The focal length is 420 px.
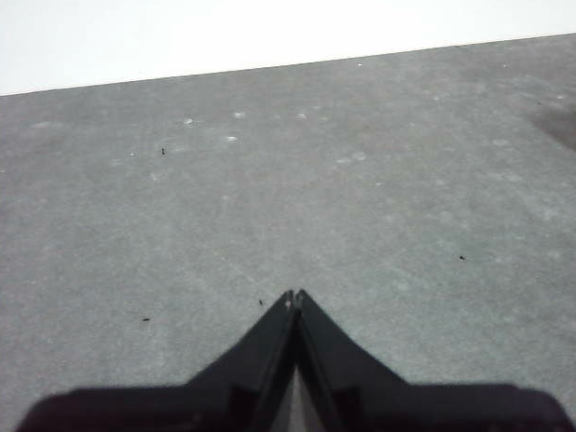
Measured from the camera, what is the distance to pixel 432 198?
1.206ft

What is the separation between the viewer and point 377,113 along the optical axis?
1.744ft

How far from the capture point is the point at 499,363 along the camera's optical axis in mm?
230

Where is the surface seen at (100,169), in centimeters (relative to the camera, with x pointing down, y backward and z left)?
(-4.7, -44.1, 19.3)

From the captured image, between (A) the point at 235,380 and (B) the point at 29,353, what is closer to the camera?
(A) the point at 235,380

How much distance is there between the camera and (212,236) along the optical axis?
1.110 feet

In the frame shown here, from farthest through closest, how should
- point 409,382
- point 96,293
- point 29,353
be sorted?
point 96,293
point 29,353
point 409,382

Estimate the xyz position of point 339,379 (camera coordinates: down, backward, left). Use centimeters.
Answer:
(3.1, -8.0, -1.0)

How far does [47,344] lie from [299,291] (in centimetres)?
15.7

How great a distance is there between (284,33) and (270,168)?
0.37m

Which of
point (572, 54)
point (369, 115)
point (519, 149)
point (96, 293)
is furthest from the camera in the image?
point (572, 54)

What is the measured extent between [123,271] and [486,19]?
75.8 centimetres

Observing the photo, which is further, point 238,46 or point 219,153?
point 238,46

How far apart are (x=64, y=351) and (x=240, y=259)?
0.12m

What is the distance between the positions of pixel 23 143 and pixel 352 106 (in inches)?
15.81

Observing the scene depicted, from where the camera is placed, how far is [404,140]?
46.5cm

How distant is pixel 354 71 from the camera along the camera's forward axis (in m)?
0.67

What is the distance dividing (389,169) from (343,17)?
0.40 m

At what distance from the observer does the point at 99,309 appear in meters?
0.28

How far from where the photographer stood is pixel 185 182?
0.41 meters

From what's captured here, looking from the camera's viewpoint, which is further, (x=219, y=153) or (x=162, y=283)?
(x=219, y=153)

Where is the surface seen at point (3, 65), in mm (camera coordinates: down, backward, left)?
(-226, -642, 426)

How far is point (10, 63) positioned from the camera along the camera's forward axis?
0.64 meters
